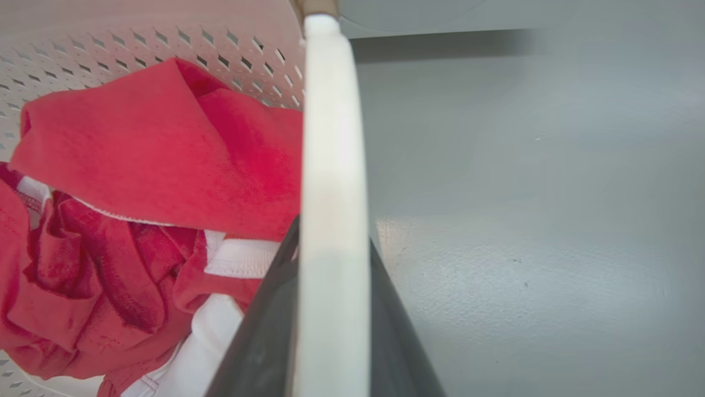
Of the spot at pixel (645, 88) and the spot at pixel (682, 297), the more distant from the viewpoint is the spot at pixel (645, 88).
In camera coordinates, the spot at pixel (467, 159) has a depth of 23 cm.
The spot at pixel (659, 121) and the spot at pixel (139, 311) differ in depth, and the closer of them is the spot at pixel (139, 311).
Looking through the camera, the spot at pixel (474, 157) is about 23 cm away.
